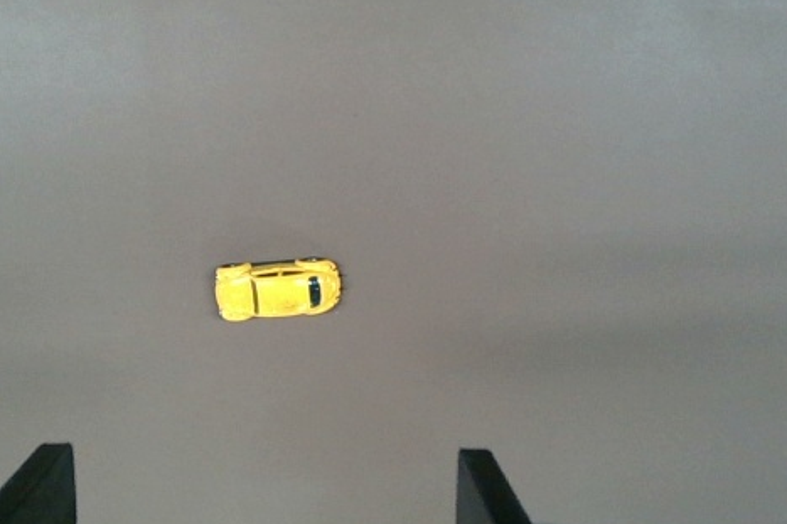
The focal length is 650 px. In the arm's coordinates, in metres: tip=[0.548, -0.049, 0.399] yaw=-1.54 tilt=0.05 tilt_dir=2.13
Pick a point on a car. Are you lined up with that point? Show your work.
Car: at (300, 285)
Going straight down, the gripper lands at: (316, 229)
Gap right in the picture ≈ -0.012 m
Gap up in the picture ≈ -0.042 m
Picture right, in the arm's axes = (cos(yaw), sin(yaw)) = (cos(-1.54), sin(-1.54)) = (0.031, -1.000)
Picture up, in the arm's axes = (-sin(yaw), cos(yaw)) = (1.000, 0.031)
Move = gap right × picture right + gap up × picture up = -0.012 × (0.031, -1.000) + (-0.042) × (1.000, 0.031) = (-0.042, 0.011) m
New position = tip + move = (0.548, -0.049) + (-0.042, 0.011) = (0.506, -0.038) m
Length of the move = √((-0.042)² + 0.011²) = 0.043 m
Lined up (within 0.02 m)? 0.043 ≥ 0.02, so no
